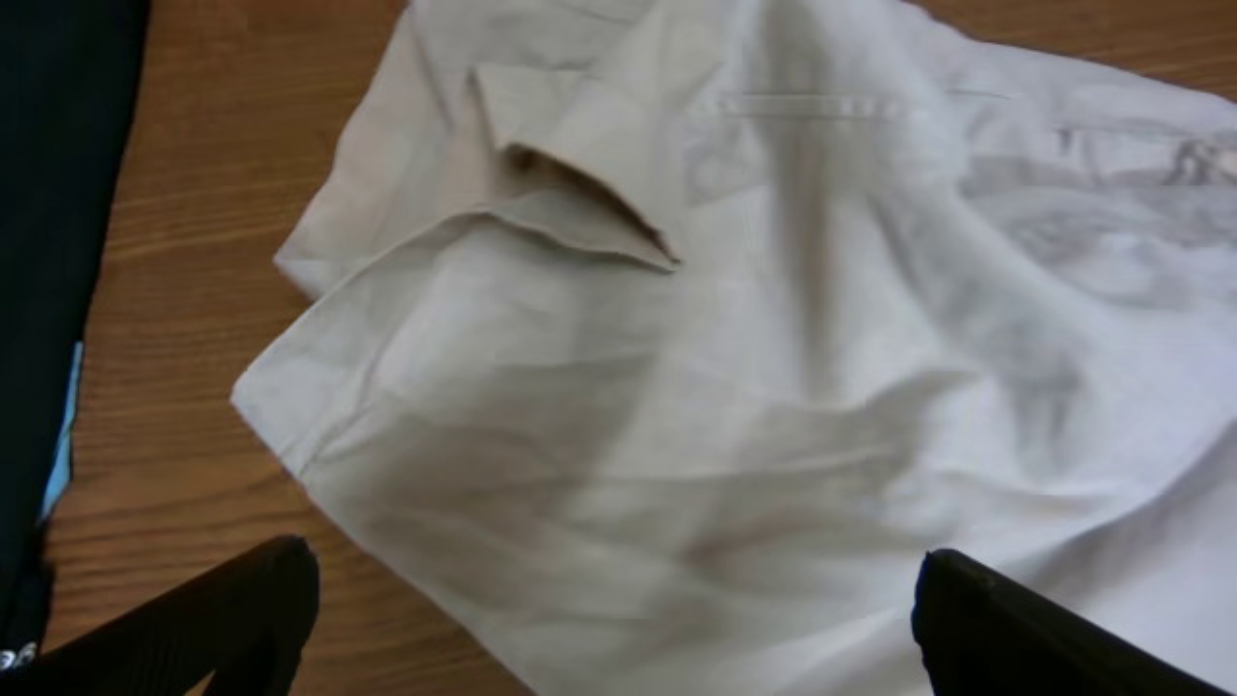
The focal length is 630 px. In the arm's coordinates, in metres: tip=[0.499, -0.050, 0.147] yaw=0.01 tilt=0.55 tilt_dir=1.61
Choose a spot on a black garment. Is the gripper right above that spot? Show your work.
Black garment: pixel (70, 39)
Where the gripper would land: (623, 471)
Error right in the picture ≈ -0.228 m
Error up in the picture ≈ 0.171 m
Picture right, in the arm's axes = (cos(yaw), sin(yaw)) = (cos(0.01), sin(0.01)) = (1.000, 0.010)
Picture up, in the arm's axes = (-sin(yaw), cos(yaw)) = (-0.010, 1.000)
Move = error right × picture right + error up × picture up = -0.228 × (1.000, 0.010) + 0.171 × (-0.010, 1.000) = (-0.230, 0.169) m
Target = tip + move = (0.499, -0.050) + (-0.230, 0.169) = (0.269, 0.119) m
Distance to move = √((-0.230)² + 0.169²) = 0.285 m
Lined up (within 0.02 m)? 0.285 ≥ 0.02, so no
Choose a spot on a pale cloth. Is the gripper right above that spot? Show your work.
Pale cloth: pixel (762, 267)
Where the gripper would land: (623, 471)
Error right in the picture ≈ 0.055 m
Error up in the picture ≈ 0.080 m
Picture right, in the arm's axes = (cos(yaw), sin(yaw)) = (cos(0.01), sin(0.01)) = (1.000, 0.010)
Picture up, in the arm's axes = (-sin(yaw), cos(yaw)) = (-0.010, 1.000)
Move = error right × picture right + error up × picture up = 0.055 × (1.000, 0.010) + 0.080 × (-0.010, 1.000) = (0.054, 0.081) m
Target = tip + move = (0.499, -0.050) + (0.054, 0.081) = (0.553, 0.031) m
Distance to move = √(0.054² + 0.081²) = 0.097 m
Lined up (within 0.02 m)? 0.097 ≥ 0.02, so no
